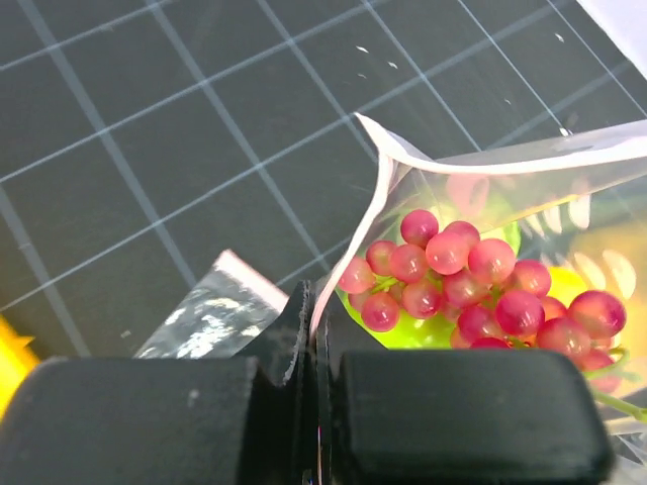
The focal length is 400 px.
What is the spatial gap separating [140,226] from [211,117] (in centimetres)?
12.8

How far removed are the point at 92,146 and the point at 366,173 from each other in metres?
0.26

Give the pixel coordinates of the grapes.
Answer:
[460, 273]

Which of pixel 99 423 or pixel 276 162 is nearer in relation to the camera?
pixel 99 423

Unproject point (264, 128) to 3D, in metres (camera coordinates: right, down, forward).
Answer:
(-0.060, -0.116, 0.397)

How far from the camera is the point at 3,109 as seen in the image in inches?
14.64

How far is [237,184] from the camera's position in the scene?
0.38 meters

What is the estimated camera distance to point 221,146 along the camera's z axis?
38.7cm

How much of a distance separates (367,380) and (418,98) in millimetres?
438

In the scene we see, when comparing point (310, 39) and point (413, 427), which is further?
point (310, 39)

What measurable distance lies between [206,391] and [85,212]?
387 millimetres

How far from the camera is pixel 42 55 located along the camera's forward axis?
390 mm

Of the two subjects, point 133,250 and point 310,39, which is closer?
point 133,250

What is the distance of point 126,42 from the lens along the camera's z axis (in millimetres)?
403

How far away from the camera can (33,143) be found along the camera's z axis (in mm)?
367

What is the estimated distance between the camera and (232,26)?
42.1 centimetres

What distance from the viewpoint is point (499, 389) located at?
0.03 meters

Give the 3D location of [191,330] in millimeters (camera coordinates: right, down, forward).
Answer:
(-115, 75, 343)
